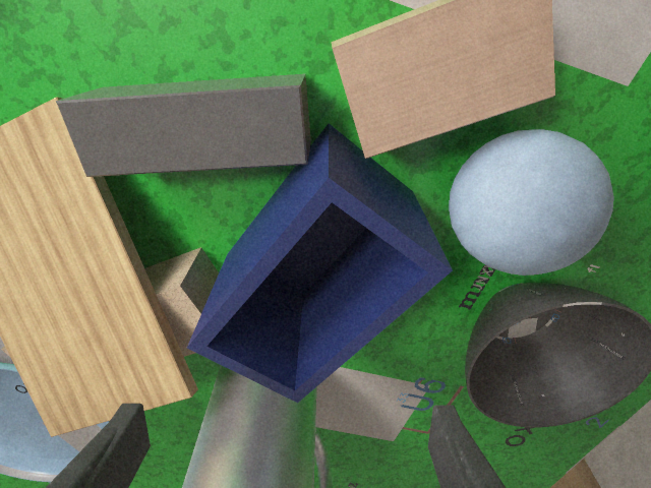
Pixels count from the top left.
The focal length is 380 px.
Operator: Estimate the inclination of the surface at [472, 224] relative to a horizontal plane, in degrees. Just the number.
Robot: 63
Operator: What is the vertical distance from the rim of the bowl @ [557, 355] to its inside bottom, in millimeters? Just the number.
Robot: 49
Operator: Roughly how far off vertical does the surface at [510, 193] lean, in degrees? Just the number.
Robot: 40
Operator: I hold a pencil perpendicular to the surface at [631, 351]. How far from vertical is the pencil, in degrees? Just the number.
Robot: 72
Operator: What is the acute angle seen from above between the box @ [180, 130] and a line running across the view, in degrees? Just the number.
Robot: 3
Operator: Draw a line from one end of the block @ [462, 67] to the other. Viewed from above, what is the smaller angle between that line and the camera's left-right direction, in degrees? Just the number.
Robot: 19
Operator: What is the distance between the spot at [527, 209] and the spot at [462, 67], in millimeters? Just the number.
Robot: 59
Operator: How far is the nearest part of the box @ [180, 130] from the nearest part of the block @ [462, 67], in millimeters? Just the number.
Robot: 16
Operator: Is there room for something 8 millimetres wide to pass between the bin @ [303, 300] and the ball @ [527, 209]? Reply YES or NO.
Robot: YES.
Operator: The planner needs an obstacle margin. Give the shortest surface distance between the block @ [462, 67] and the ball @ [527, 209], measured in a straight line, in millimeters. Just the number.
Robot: 15
